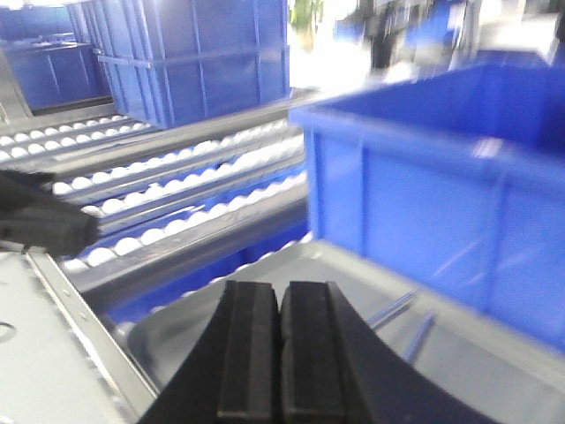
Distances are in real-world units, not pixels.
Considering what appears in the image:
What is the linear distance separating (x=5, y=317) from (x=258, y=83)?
3.170 ft

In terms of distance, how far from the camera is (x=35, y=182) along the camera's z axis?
0.269m

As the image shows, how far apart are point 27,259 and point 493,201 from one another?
0.499 m

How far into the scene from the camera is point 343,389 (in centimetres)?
7.5

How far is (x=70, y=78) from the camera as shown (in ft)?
4.038

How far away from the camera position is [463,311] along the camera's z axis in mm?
402

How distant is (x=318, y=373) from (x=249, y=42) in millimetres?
1217

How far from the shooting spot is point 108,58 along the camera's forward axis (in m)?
1.106

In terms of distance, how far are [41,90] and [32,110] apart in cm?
7.2

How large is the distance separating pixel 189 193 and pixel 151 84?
1.542 ft

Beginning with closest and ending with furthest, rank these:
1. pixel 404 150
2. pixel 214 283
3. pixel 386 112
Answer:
1. pixel 404 150
2. pixel 214 283
3. pixel 386 112

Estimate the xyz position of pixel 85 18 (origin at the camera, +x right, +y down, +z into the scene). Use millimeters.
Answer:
(-493, -448, 1099)

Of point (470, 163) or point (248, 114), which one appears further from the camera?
point (248, 114)

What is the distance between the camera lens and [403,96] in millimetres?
610

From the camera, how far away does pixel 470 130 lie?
2.494 feet

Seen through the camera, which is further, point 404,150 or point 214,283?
point 214,283

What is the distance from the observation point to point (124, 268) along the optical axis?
1.625 ft

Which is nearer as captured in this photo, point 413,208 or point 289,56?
point 413,208

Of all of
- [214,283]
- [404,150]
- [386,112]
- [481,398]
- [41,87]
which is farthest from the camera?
[41,87]

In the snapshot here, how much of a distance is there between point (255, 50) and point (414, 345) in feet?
3.324

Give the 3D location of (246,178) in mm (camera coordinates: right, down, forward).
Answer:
(-70, -38, 845)

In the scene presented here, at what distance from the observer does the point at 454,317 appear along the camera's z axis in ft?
1.327

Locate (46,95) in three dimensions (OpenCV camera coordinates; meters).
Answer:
(-0.643, -0.279, 1.200)
